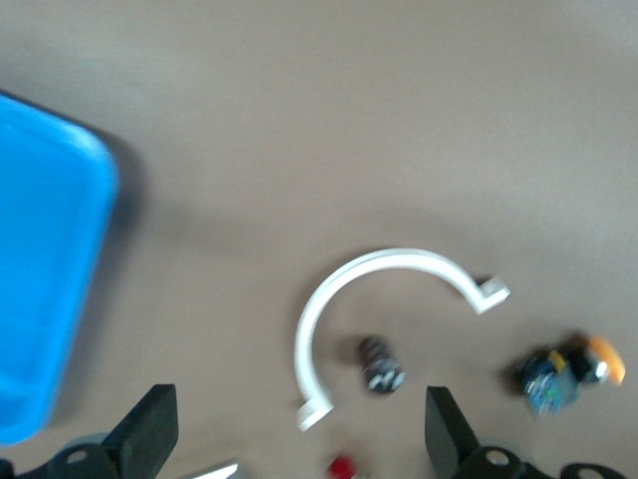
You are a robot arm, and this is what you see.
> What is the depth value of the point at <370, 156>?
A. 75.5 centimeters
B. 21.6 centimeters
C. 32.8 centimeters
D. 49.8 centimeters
C
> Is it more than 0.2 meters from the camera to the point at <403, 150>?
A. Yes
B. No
A
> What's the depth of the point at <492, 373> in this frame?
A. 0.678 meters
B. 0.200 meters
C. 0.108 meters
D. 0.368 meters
D
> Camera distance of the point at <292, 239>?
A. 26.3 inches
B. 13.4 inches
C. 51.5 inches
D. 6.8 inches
B
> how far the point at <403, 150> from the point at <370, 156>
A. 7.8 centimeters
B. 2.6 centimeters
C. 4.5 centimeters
B
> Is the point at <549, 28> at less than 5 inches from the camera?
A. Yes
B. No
B
